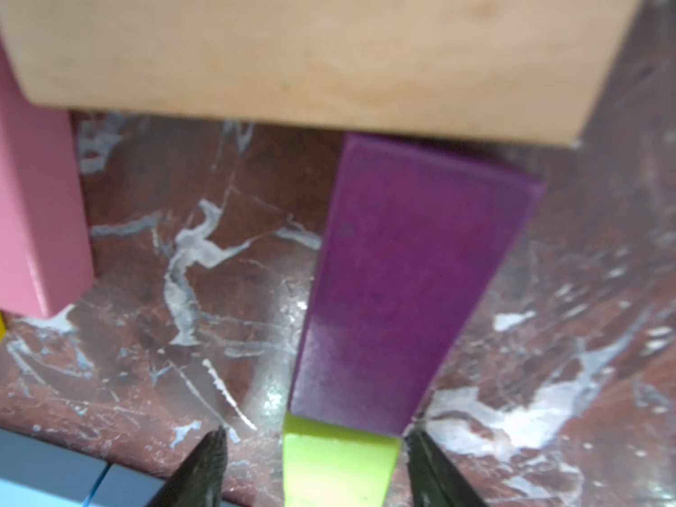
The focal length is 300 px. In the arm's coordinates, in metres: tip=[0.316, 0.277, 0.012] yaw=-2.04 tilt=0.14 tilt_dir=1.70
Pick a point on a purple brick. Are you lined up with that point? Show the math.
Purple brick: pixel (430, 212)
Where the gripper would land: (318, 442)
Offset right in the image ≈ 0.017 m
Offset up in the image ≈ 0.076 m
Image right, in the arm's axes = (cos(yaw), sin(yaw)) = (cos(-2.04), sin(-2.04)) = (-0.452, -0.892)
Image up, in the arm's axes = (-sin(yaw), cos(yaw)) = (0.892, -0.452)
Move = offset right × image right + offset up × image up = 0.017 × (-0.452, -0.892) + 0.076 × (0.892, -0.452) = (0.060, -0.050) m
Target = tip + move = (0.316, 0.277) + (0.060, -0.050) = (0.376, 0.227) m
Length of the move = √(0.060² + (-0.050)²) = 0.078 m
Lined up (within 0.02 m)? 0.078 ≥ 0.02, so no
